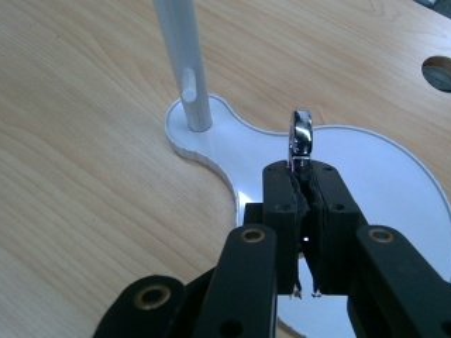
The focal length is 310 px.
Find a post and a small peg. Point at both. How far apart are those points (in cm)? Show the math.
Post: pixel (181, 64), depth ≈ 18.3 cm
Small peg: pixel (189, 92), depth ≈ 20.3 cm
Difference in the image plane ≈ 1.2 cm
Depth difference = 20.3 - 18.3 = 2.0 cm
Distance = √(difference in the image plane² + depth difference²) = √(1.2² + 2.0²) = 2.3 cm
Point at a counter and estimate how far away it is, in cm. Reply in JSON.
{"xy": [444, 73], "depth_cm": 32.9}
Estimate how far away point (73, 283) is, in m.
0.211
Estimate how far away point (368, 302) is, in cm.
6.9
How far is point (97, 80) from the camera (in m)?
0.280
